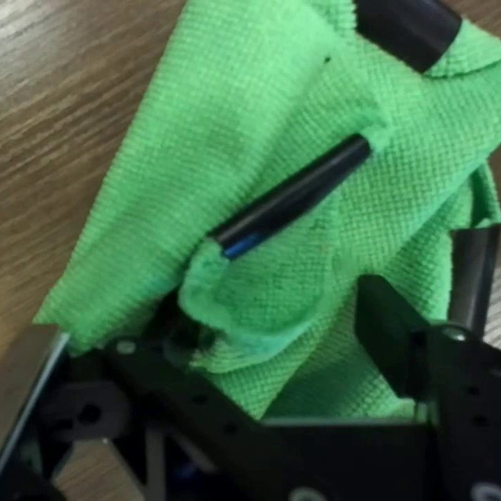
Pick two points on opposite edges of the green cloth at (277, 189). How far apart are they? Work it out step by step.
Real size: about 10.4 cm
Edge pixels: (132, 120), (451, 271)
Size in the image = sqrt((451 - 132)^2 + (271 - 120)^2) = 353 px
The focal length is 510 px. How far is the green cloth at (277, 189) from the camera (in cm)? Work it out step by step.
Distance = focal length * real size / size in the image = 510 * 10.4 / 353 = 15.0 cm
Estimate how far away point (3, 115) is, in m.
0.146
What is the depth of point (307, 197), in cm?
13.9
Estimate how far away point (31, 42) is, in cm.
14.2
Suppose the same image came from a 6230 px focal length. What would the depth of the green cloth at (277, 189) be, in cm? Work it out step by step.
Distance = focal length * real size / size in the image = 6230 * 10.4 / 353 = 183.5 cm
